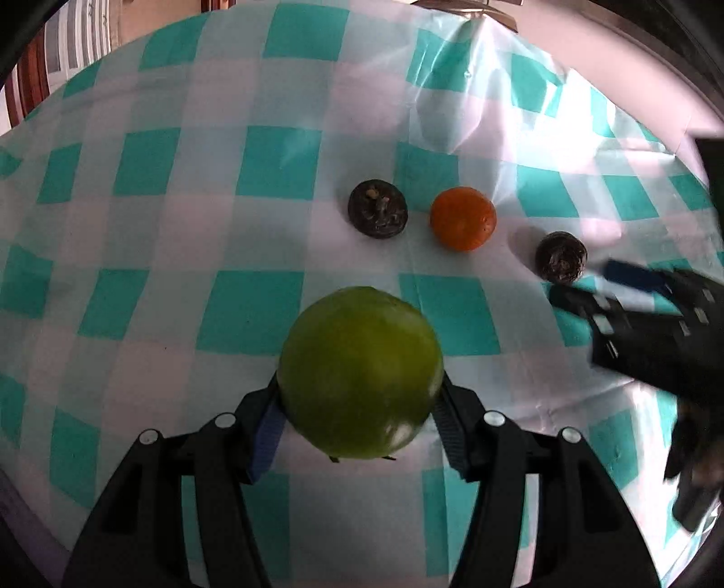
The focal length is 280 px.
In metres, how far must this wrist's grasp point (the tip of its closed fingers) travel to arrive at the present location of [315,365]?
0.05

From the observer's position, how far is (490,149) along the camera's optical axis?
19.0 cm

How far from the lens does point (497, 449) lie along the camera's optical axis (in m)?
0.06

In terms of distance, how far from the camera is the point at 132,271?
5.75 inches

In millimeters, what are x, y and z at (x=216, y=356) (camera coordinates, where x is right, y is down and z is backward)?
(-72, 30, -123)

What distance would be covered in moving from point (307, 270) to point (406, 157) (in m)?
0.12

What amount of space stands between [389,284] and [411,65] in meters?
0.17

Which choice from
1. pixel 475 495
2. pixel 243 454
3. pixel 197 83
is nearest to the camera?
pixel 243 454

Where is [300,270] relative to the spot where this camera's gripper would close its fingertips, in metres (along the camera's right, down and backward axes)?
(-0.035, -0.050, -0.030)

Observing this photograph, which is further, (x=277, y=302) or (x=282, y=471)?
(x=277, y=302)

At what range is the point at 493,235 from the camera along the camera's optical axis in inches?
7.49

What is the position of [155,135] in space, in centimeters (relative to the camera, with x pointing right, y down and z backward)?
(-15.3, -12.0, -13.9)

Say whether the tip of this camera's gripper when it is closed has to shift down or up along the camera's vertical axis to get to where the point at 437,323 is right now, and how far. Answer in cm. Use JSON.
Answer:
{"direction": "up", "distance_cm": 2.0}

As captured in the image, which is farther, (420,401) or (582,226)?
(582,226)

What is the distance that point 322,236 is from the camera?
0.17 metres

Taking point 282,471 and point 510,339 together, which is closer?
point 282,471

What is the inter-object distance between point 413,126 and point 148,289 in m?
0.22

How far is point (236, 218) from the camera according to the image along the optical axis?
16.7cm

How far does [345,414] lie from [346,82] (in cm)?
20.4

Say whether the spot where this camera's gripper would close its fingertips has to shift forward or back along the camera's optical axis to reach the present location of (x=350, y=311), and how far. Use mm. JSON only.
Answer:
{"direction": "back", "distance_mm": 43}

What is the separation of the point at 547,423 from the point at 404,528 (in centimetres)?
9.2

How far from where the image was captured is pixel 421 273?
16.7cm

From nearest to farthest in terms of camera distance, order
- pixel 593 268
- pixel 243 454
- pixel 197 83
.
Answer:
1. pixel 243 454
2. pixel 197 83
3. pixel 593 268

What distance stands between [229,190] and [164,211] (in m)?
0.05

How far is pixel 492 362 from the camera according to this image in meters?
0.14

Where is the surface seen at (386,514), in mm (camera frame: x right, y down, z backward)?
(10, 89, -89)

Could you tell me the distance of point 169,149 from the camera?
0.15 m
